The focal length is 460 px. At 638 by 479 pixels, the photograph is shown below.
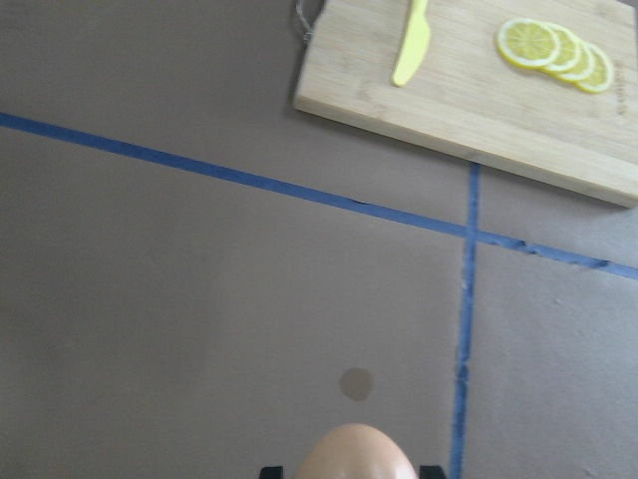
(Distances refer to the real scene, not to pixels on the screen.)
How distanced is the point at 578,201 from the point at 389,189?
18.2 centimetres

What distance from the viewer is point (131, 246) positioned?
312 mm

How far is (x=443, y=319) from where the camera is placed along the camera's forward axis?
34.8 cm

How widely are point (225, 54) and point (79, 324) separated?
0.23 m

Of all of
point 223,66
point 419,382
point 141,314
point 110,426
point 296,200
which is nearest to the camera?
point 110,426

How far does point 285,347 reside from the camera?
1.031ft

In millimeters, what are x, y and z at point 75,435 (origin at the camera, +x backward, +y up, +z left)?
(-269, -113, 142)

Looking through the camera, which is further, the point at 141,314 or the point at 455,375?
the point at 455,375

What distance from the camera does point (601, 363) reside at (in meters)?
0.37

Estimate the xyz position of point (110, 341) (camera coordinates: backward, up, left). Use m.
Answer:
(-0.290, -0.062, 0.131)

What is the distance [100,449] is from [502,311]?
29.5 cm

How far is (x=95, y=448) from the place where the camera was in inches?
10.63

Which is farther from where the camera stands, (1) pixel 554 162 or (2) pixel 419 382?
(1) pixel 554 162

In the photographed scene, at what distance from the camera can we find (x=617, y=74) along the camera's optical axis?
0.46 m

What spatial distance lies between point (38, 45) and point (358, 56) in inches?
9.68

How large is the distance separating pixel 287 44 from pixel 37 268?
0.854ft

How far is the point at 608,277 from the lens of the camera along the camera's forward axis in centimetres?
39.8

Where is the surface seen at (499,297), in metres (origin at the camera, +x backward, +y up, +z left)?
(-0.366, -0.044, -0.142)

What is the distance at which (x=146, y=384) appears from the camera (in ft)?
0.94

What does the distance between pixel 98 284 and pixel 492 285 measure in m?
0.29

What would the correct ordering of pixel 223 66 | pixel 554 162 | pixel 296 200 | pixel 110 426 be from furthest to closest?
pixel 554 162 > pixel 223 66 > pixel 296 200 > pixel 110 426

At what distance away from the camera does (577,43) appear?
442 mm

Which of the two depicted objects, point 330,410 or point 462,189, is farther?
point 462,189
